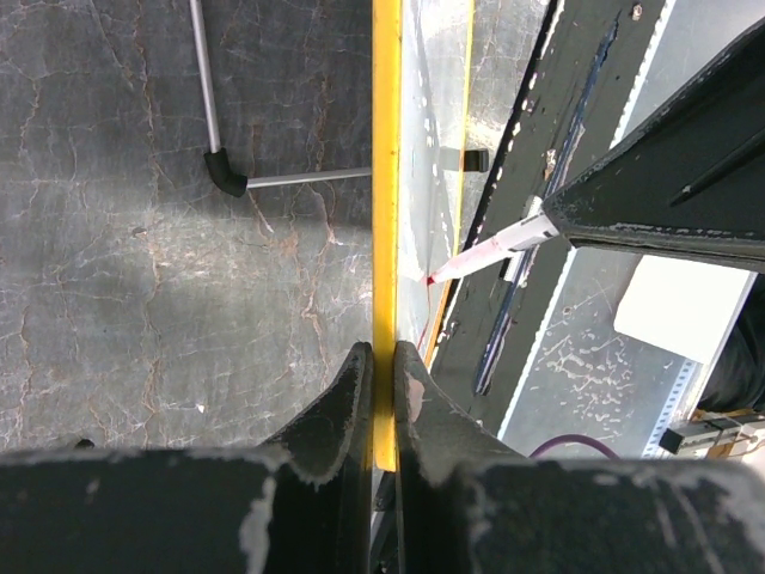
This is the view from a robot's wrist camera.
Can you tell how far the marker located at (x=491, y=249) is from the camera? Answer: 183 millimetres.
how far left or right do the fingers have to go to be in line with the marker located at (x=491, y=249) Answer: Right: 38 millimetres.
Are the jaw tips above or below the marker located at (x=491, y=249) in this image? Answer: Below.
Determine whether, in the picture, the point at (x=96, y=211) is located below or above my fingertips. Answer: Above.
